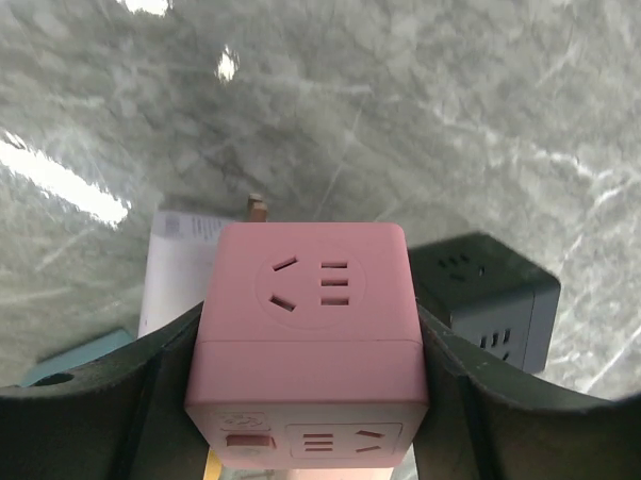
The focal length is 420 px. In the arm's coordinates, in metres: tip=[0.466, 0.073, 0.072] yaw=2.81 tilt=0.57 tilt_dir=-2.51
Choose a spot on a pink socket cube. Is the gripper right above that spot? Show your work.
Pink socket cube: pixel (308, 309)
Spot straight below the gripper: (316, 306)
Error right in the image: about -0.012 m
Error up in the image: about 0.020 m
Image right, in the arm's axes = (cos(yaw), sin(yaw)) = (cos(2.81), sin(2.81)) = (-0.946, 0.326)
Image up, in the arm's axes = (-sin(yaw), cos(yaw)) = (-0.326, -0.946)
Move = error right * image right + error up * image up = -0.012 * (-0.946, 0.326) + 0.020 * (-0.326, -0.946) = (0.005, -0.023) m
Target = tip + move = (0.466, 0.073) + (0.005, -0.023) = (0.471, 0.050) m
Distance to move = sqrt(0.005^2 + (-0.023)^2) = 0.024 m
Lined up (within 0.02 m)? 0.024 >= 0.02, so no
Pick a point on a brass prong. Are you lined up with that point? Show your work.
Brass prong: pixel (257, 207)
Spot straight below the gripper: (316, 306)
Error right in the image: about -0.010 m
Error up in the image: about 0.022 m
Image right, in the arm's axes = (cos(yaw), sin(yaw)) = (cos(2.81), sin(2.81)) = (-0.946, 0.326)
Image up, in the arm's axes = (-sin(yaw), cos(yaw)) = (-0.326, -0.946)
Move = error right * image right + error up * image up = -0.010 * (-0.946, 0.326) + 0.022 * (-0.326, -0.946) = (0.002, -0.024) m
Target = tip + move = (0.466, 0.073) + (0.002, -0.024) = (0.468, 0.049) m
Distance to move = sqrt(0.002^2 + (-0.024)^2) = 0.024 m
Lined up (within 0.02 m)? 0.024 >= 0.02, so no
